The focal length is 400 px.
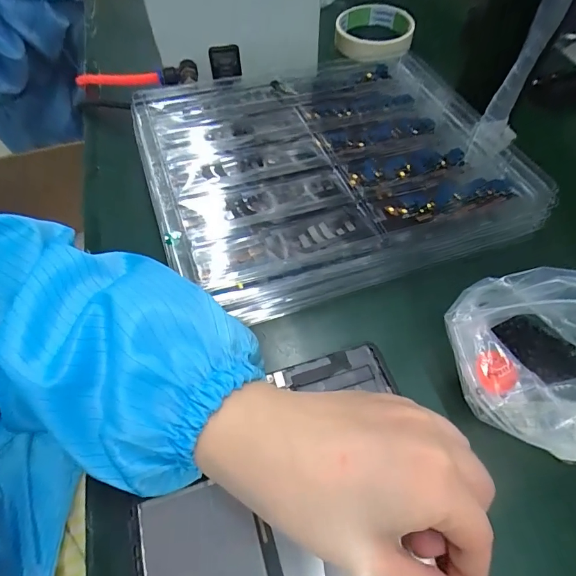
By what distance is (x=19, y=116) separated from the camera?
0.708 meters

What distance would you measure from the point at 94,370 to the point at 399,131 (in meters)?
0.294

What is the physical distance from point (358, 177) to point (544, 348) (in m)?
0.174

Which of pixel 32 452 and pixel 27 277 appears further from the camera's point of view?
pixel 32 452

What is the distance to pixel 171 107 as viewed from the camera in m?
0.357

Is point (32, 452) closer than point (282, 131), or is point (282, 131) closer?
point (282, 131)

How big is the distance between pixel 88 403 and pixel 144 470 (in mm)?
40

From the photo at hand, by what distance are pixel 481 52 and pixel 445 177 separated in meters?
0.309

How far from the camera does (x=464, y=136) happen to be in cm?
33.1

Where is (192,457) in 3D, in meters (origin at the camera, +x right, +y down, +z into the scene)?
(-0.040, 0.071, 0.166)

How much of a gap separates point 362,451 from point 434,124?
293mm

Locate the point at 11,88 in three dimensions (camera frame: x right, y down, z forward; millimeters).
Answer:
(-431, -311, 622)

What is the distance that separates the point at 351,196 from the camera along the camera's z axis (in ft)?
0.925

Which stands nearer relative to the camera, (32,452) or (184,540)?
(184,540)

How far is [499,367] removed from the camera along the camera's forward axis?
23.7cm

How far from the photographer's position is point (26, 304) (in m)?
0.203

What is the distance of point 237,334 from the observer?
0.205 m

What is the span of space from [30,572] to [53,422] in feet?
0.781

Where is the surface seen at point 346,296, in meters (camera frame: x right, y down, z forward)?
(0.043, 0.007, 0.290)

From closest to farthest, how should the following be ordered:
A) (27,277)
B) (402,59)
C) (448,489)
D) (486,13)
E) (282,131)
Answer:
(448,489)
(27,277)
(282,131)
(402,59)
(486,13)

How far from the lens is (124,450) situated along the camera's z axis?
0.559ft

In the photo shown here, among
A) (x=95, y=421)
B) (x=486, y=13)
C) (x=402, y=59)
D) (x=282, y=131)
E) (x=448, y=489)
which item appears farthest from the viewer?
(x=486, y=13)

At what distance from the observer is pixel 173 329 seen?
0.583 feet
